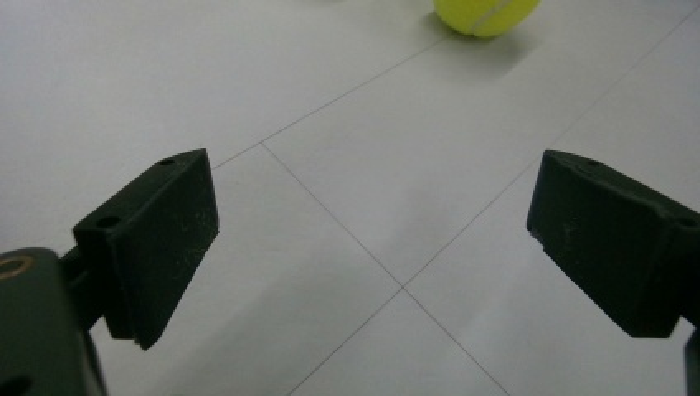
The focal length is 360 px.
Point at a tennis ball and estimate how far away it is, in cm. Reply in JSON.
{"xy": [482, 18], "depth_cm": 19.8}
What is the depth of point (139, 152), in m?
0.162
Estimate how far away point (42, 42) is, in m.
0.200
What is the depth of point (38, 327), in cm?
4.8
